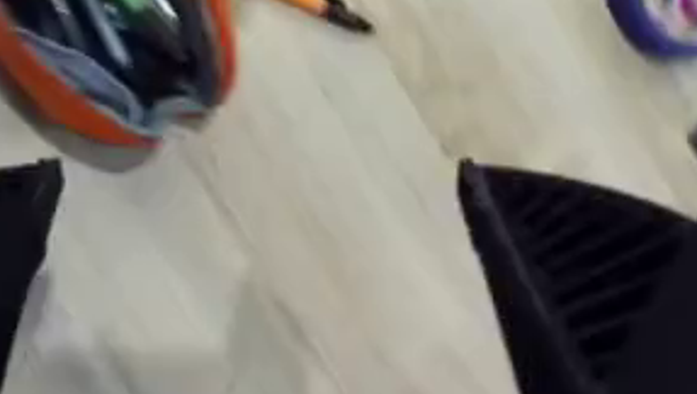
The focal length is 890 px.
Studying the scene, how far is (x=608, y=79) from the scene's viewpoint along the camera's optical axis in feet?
1.956

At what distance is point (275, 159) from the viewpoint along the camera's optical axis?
0.498 metres

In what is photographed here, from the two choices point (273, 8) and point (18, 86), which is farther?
point (273, 8)

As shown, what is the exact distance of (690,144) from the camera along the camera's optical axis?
61.9 cm

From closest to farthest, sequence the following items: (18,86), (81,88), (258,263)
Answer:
(81,88) < (18,86) < (258,263)

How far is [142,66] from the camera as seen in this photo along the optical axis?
43.5 cm

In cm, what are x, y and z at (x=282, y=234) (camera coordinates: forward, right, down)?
(49.7, -3.7, 2.0)

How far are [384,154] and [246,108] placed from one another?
3.47 inches

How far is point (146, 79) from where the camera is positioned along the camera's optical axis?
435mm

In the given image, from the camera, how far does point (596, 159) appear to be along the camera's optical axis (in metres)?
0.587

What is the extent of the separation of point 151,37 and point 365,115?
142 mm

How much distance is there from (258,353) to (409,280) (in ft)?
0.325

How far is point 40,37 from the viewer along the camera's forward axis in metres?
0.403

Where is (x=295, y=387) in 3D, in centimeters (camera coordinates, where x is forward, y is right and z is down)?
(49.4, -3.0, 10.2)

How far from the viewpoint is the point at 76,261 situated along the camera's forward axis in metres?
0.450

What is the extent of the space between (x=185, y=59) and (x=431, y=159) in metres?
0.169

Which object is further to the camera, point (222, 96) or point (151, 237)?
point (151, 237)

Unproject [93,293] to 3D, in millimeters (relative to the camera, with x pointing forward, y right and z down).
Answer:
(453, -131, 49)

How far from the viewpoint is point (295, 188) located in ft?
1.646

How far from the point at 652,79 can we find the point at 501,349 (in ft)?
0.693

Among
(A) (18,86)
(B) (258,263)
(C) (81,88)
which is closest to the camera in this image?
(C) (81,88)

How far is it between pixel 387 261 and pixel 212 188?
0.111 metres
